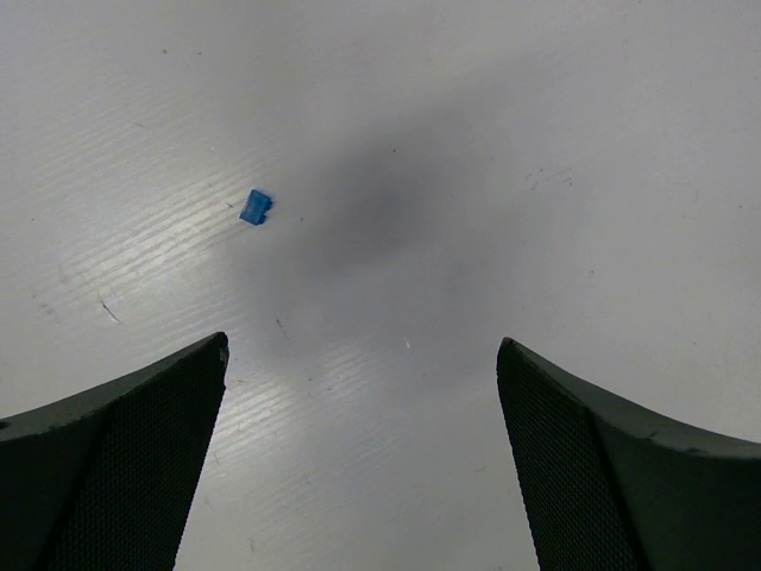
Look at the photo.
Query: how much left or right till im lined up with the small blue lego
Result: Left: 5.7 cm.
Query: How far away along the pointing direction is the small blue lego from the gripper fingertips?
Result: 9.7 cm.
